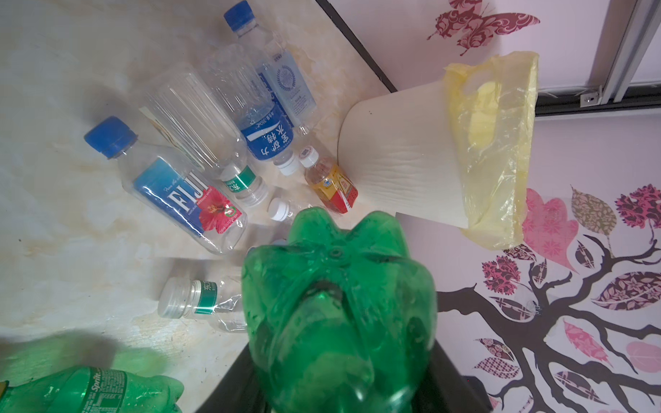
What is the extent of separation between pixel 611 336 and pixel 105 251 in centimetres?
81.7

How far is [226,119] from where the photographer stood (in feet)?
0.88

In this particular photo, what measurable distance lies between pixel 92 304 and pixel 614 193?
86.5 centimetres

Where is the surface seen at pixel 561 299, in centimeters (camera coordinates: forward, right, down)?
(50.9, 49.7, 18.7)

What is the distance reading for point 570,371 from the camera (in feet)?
1.59

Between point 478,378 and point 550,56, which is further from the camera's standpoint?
point 478,378

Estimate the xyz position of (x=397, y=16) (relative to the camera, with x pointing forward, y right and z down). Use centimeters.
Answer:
(46.1, 13.4, -35.2)

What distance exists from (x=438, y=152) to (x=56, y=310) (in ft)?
1.47

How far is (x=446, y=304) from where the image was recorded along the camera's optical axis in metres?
0.65

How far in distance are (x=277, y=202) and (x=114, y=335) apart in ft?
0.73

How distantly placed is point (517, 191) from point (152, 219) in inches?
17.03

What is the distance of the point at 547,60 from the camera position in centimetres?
48.0

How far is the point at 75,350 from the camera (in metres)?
0.24

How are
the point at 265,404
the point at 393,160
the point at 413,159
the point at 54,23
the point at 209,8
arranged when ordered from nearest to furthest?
the point at 265,404, the point at 54,23, the point at 209,8, the point at 413,159, the point at 393,160

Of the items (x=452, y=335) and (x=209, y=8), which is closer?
(x=209, y=8)

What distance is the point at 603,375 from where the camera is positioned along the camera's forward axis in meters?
0.46

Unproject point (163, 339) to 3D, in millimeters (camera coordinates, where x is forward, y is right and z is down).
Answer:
(299, -198, 148)

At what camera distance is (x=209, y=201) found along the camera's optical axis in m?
0.27

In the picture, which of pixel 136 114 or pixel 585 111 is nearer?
pixel 136 114

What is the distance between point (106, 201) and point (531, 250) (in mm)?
763

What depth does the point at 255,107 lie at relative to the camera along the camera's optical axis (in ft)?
0.92

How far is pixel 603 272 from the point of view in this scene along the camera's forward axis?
18.68 inches

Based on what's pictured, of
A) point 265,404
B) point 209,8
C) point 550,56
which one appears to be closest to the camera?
point 265,404
